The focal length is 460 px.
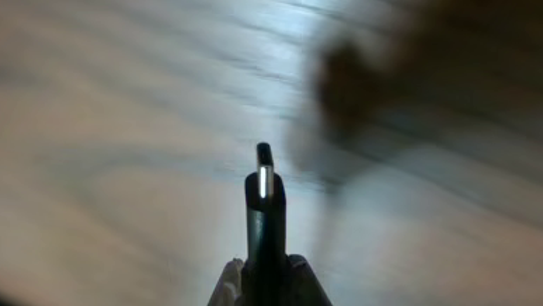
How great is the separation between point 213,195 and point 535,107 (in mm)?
75

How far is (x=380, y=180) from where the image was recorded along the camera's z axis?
96 millimetres

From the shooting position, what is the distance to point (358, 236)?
111 mm

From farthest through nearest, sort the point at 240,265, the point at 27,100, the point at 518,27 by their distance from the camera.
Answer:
the point at 27,100, the point at 240,265, the point at 518,27

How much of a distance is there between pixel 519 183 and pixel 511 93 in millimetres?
20

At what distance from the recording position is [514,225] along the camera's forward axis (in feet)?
0.305

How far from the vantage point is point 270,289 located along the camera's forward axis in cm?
8.6

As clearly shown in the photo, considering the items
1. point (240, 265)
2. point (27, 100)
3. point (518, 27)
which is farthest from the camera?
point (27, 100)

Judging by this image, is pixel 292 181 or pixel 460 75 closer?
pixel 460 75

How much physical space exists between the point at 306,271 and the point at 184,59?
4.7cm

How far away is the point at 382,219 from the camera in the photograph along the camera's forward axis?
0.104 m

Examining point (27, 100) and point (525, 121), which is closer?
point (525, 121)

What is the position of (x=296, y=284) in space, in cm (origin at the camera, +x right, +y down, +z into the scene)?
(0.4, 2.3, 8.1)

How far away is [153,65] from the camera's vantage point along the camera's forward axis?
0.310 feet

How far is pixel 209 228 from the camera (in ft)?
0.430

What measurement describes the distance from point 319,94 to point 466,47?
1.05 inches

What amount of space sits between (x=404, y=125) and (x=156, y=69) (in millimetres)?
52

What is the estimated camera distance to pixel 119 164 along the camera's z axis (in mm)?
124

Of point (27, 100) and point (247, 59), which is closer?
point (247, 59)

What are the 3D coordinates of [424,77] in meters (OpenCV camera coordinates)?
(0.025, -0.013, 0.077)

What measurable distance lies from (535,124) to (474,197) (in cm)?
2.0

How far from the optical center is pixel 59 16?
93 millimetres

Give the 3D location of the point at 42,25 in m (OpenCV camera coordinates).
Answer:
(-0.051, -0.028, 0.097)
